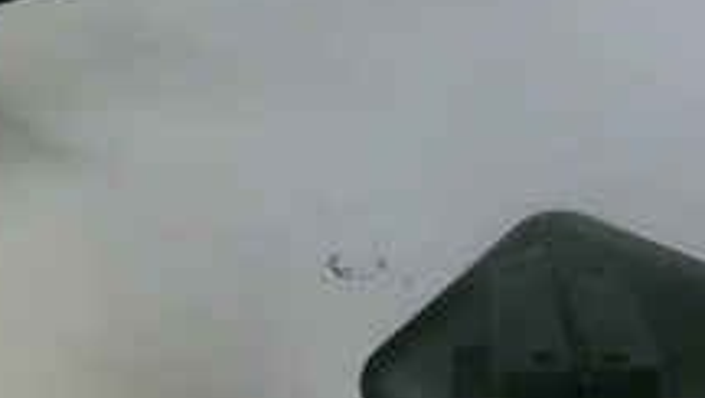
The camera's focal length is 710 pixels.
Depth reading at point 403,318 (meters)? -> 0.203
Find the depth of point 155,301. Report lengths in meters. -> 0.231
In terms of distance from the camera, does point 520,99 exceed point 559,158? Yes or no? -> yes
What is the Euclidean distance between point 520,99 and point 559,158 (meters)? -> 0.046
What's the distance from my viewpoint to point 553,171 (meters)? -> 0.243
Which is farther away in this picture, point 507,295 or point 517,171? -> point 517,171
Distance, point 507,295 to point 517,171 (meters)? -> 0.163
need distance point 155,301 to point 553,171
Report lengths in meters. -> 0.137
